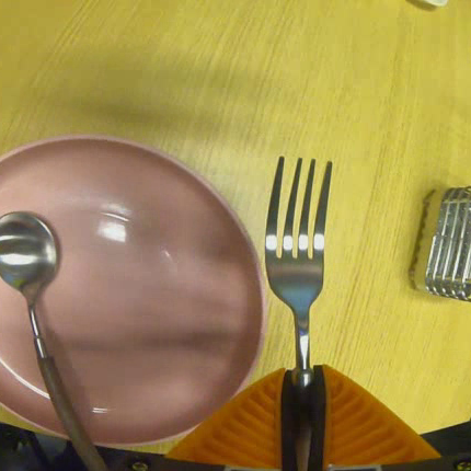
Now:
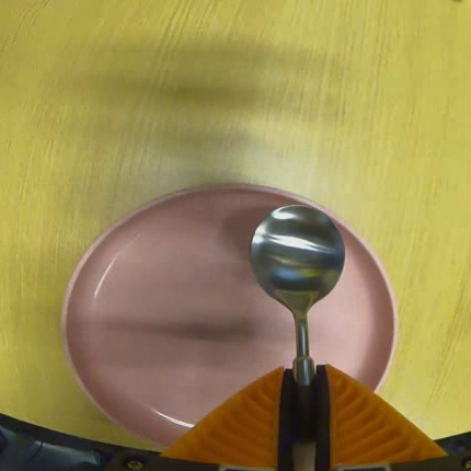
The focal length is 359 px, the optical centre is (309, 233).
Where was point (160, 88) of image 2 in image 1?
[62, 59]
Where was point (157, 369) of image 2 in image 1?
[22, 341]
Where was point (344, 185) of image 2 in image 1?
[221, 159]
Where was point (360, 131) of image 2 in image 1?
[245, 107]
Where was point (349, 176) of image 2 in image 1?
[228, 150]
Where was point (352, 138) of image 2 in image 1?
[235, 113]
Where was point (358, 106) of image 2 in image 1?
[246, 83]
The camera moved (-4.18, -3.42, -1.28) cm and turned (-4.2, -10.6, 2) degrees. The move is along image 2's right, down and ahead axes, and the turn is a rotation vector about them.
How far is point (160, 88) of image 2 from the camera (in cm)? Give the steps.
Same point in image 1: (62, 59)
Lens distortion: too large to triangulate
Depth by eye ≈ 20.6 cm
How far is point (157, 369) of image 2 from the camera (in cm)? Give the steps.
Same point in image 1: (22, 341)
Lens distortion: too large to triangulate
Depth by eye ≈ 20.9 cm
